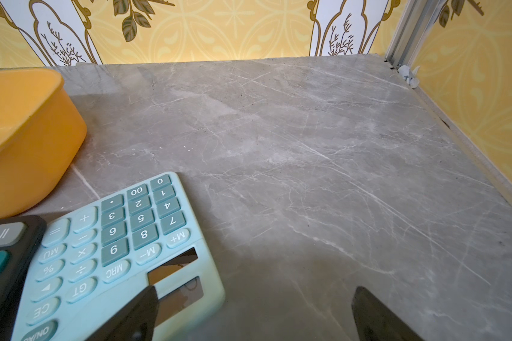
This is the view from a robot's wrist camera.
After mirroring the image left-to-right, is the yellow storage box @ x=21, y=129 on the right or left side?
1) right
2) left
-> 1
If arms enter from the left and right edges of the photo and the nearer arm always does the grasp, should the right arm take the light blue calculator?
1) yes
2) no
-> 2
